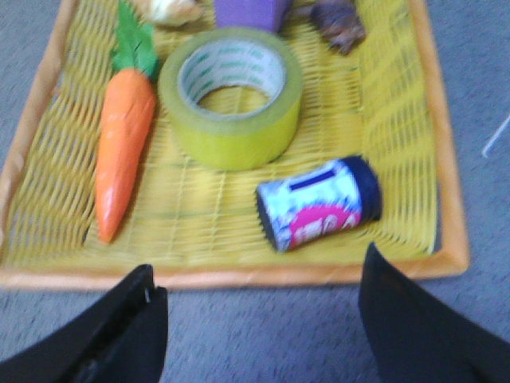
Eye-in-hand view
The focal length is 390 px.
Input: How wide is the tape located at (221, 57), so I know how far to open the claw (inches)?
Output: Roughly 4.1 inches
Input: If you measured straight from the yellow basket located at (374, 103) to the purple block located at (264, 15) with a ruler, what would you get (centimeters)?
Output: Roughly 12.4 centimeters
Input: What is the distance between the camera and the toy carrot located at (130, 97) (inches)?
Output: Roughly 12.5 inches
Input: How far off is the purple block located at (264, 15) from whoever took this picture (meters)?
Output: Roughly 0.350 meters
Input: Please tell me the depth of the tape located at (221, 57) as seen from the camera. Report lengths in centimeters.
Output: Roughly 33.6 centimeters
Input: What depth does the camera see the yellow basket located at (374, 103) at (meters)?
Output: Roughly 0.332 meters
